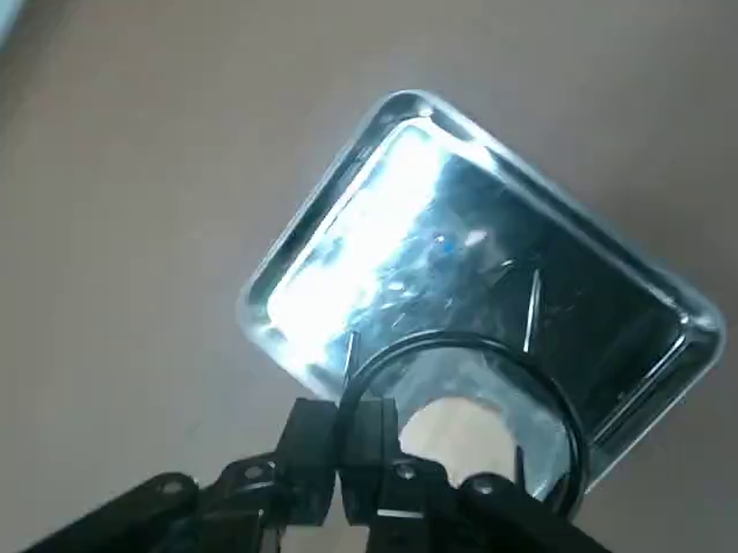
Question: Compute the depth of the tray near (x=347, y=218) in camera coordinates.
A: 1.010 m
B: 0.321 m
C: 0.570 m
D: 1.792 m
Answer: B

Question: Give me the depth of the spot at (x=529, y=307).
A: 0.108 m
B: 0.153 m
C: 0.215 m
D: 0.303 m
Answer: D

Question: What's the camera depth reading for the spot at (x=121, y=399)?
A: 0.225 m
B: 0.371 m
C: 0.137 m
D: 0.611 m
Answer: B

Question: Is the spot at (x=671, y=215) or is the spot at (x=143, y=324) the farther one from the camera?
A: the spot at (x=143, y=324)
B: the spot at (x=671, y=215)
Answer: A

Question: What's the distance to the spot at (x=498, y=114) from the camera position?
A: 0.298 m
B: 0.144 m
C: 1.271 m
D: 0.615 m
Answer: A

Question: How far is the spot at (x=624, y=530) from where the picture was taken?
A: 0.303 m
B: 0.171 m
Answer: A

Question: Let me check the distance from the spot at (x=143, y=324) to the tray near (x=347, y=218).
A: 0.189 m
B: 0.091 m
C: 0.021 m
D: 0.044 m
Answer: A

